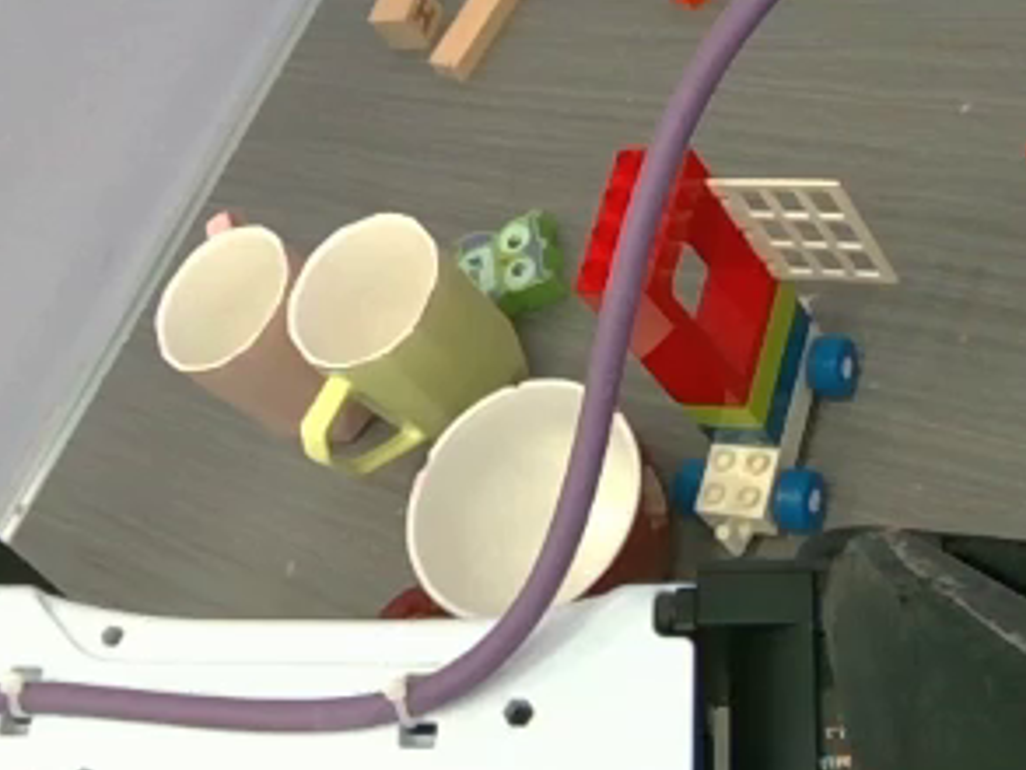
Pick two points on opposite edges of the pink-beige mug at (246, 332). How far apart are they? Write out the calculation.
Real size ~ 7.9 cm
Endpoints: (210, 392), (293, 259)
Size in the image = sqrt((293 - 210)**2 + (392 - 259)**2) = 157 px
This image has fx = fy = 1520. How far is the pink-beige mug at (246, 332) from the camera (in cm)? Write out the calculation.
Depth = focal length * real size / size in the image = 1520 * 7.9 / 157 = 76.5 cm
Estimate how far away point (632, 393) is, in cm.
73.7
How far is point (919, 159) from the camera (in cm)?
71.1
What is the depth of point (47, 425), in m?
0.97
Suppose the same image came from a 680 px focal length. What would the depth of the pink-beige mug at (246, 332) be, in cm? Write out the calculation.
Depth = focal length * real size / size in the image = 680 * 7.9 / 157 = 34.2 cm
